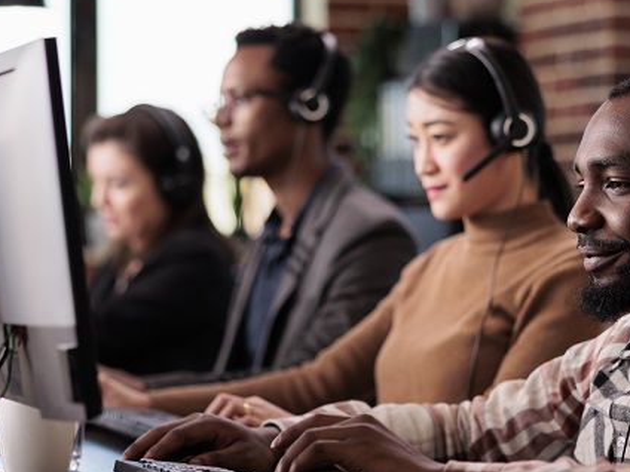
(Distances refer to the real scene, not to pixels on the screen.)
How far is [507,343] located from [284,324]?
0.77 metres

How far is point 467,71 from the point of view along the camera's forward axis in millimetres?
2468

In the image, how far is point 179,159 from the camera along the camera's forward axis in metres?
3.51

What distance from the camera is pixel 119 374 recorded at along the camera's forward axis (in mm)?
2749

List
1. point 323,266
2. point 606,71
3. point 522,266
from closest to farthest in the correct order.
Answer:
1. point 522,266
2. point 323,266
3. point 606,71

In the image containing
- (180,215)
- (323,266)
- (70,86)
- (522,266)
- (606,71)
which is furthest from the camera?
(70,86)

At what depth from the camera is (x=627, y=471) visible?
4.36ft

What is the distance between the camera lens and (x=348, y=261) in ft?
9.60

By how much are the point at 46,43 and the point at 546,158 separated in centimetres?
134

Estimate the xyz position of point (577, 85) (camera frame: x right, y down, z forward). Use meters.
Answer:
(0.73, -0.42, 4.55)

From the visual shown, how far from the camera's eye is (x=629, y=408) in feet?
5.49

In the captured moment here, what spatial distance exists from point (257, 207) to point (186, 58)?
0.67 m

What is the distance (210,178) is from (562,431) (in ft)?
12.1

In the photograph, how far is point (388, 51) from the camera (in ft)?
17.3

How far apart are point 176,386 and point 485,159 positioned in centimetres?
71

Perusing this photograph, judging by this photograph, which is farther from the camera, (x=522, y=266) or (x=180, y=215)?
(x=180, y=215)

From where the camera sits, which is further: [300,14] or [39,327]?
[300,14]

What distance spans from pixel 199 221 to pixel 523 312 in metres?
1.36

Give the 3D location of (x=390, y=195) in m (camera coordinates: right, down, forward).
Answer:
(0.23, -0.13, 5.05)

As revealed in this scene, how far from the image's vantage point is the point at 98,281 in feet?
12.5

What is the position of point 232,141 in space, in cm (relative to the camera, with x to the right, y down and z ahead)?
(-16, -18, 315)

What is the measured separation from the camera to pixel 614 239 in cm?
164

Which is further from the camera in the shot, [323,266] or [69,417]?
[323,266]
